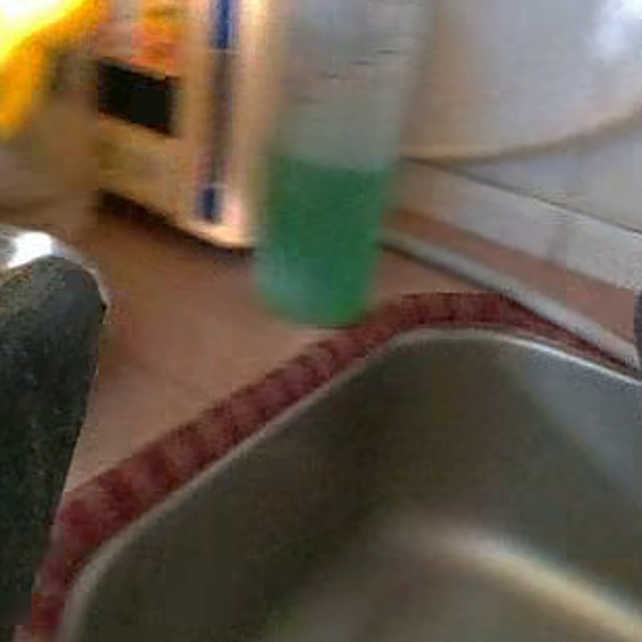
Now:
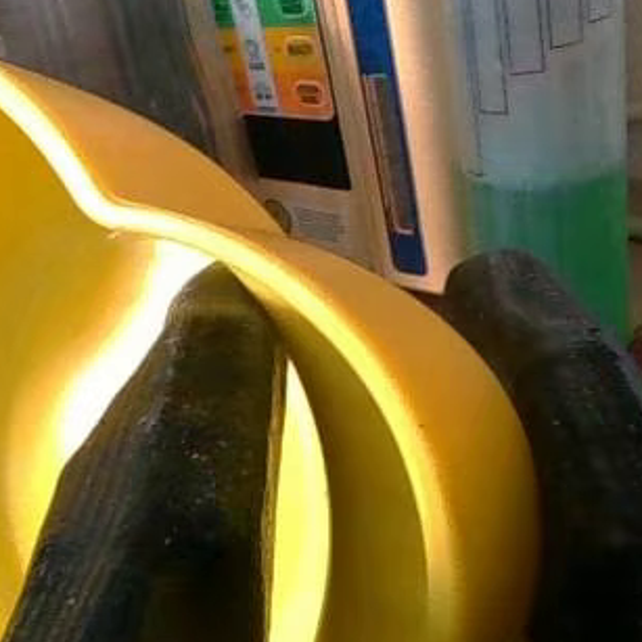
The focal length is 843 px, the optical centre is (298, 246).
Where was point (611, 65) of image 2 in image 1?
[396, 91]
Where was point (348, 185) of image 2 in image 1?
[174, 135]
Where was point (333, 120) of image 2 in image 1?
[177, 77]
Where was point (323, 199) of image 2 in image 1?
[150, 143]
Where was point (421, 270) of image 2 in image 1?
[215, 222]
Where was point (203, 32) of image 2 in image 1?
out of view
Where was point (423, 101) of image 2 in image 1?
[252, 80]
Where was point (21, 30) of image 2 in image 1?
out of view
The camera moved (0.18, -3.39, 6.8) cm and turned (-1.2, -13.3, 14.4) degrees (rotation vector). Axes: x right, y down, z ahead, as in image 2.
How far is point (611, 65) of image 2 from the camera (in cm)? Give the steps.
Match in image 1: (396, 91)
Lens distortion: small
Without the rotation = (396, 91) rotated by (1.2, 13.3, -14.4) degrees = (555, 18)
Parallax in x = 555 - 611 = -56 px
Pixels from centre = 555 - 298 = 257 px
Depth = (focal length × move right - pixels from centre × move ahead) / parallax = (843 × 0.18 - 257 × 6.8) / (-56) = (151.74 - 1747.6) / (-56) = -1595.86 / (-56) = 28.5 cm
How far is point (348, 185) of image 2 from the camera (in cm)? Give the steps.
Match in image 1: (174, 135)
Lens distortion: small
Without the rotation = (174, 135) rotated by (1.2, 13.3, -14.4) degrees = (343, 128)
Parallax in y = 128 - 185 = -57 px
Pixels from centre = 128 - 246 = -118 px
Depth = (focal length × move down - pixels from centre × move ahead) / parallax = (843 × (-3.39) - (-118) × 6.8) / (-57) = (-2857.77 - (-802.4)) / (-57) = -2055.37 / (-57) = 36.1 cm
